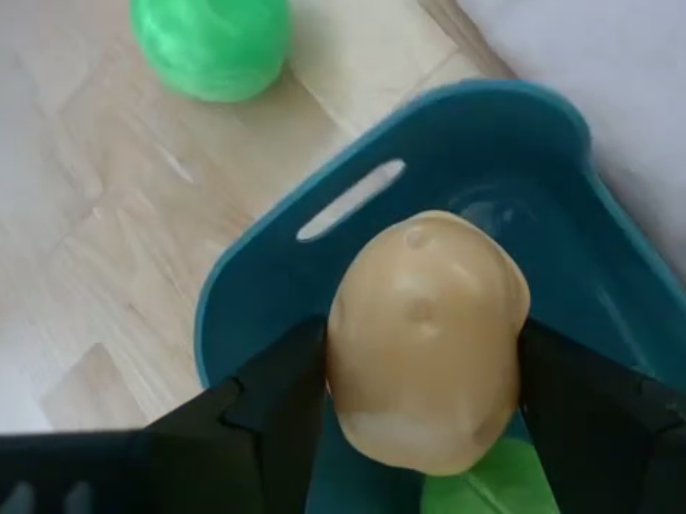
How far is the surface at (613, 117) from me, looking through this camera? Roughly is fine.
12 cm.
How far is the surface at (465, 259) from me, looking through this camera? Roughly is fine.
10 cm.
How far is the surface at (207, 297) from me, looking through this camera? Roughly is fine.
11 cm.
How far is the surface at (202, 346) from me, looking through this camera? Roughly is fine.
11 cm.
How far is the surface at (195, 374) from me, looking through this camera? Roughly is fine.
20 cm.
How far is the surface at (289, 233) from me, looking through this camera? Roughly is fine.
12 cm.
